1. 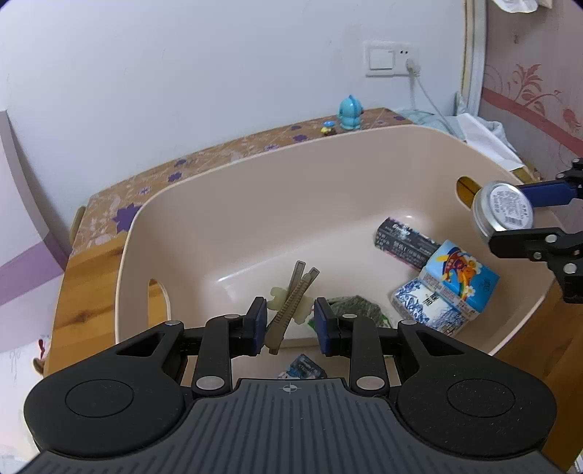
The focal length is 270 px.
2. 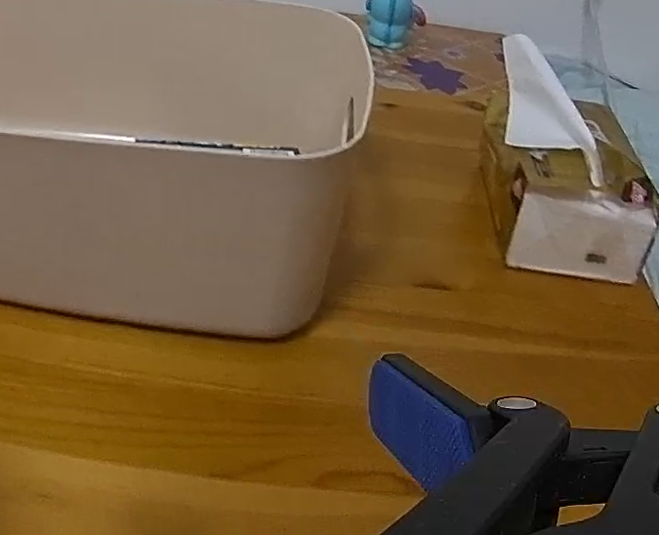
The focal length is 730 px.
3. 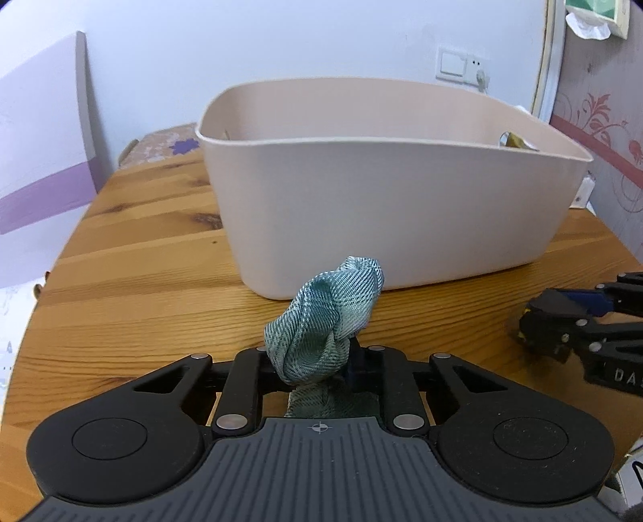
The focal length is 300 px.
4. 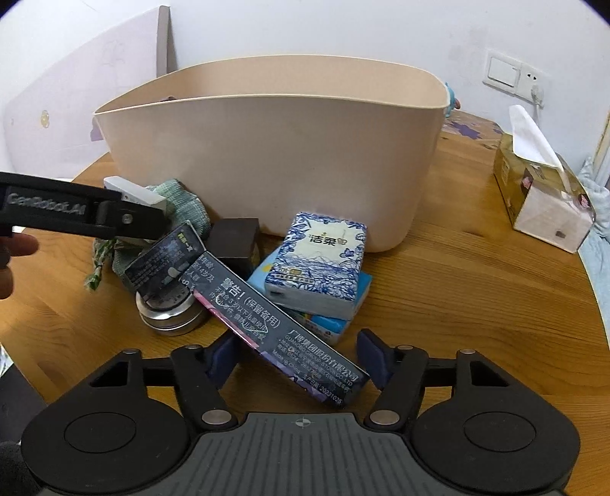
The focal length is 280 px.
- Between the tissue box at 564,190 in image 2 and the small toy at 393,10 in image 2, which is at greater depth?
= small toy
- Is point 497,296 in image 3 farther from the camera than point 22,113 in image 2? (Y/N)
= N
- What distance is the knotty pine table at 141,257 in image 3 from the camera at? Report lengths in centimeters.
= 24.3
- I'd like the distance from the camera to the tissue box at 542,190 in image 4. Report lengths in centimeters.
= 19.2
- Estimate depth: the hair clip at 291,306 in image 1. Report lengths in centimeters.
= 15.4
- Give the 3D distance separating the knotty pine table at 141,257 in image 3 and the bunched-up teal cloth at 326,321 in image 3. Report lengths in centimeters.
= 22.1
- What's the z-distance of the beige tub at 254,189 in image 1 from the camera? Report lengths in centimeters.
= 23.6
